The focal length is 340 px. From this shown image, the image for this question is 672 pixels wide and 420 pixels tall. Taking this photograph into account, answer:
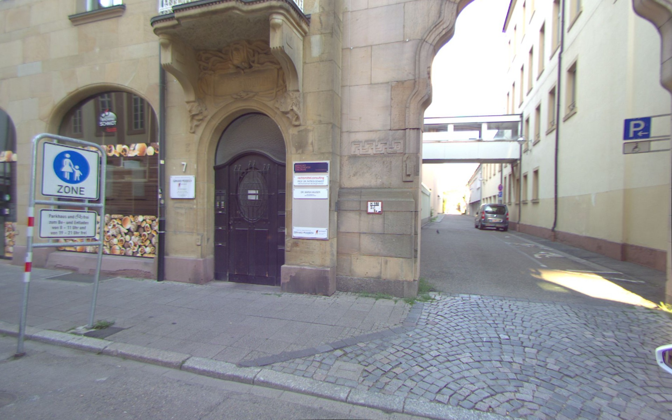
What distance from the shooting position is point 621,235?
338 inches

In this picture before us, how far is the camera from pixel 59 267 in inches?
287

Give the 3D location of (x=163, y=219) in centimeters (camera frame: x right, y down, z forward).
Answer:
(-326, 13, 641)

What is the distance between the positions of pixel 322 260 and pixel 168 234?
3071 mm

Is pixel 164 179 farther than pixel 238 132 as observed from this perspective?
No

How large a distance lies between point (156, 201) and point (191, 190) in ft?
2.07

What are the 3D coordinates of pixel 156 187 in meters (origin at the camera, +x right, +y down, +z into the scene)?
(-3.28, -0.43, 6.20)

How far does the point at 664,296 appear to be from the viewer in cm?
466

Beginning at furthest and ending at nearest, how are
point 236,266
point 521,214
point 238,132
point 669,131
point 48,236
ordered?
point 521,214, point 238,132, point 236,266, point 669,131, point 48,236

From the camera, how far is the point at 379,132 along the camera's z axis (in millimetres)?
5573

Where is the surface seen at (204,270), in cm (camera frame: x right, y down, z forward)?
(-246, 101, 633)

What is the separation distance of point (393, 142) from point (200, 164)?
346cm

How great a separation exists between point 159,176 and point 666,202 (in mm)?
7923

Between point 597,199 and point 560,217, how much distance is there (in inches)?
137

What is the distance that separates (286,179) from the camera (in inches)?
223

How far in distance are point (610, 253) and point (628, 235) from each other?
30.5 inches

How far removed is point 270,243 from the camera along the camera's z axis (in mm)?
6010

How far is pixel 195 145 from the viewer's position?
6217mm

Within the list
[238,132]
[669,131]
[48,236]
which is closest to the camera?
[48,236]

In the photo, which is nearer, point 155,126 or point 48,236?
point 48,236

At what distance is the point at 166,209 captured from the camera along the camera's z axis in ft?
20.9

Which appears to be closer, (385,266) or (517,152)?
(385,266)

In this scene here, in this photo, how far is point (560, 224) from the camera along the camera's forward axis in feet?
43.9
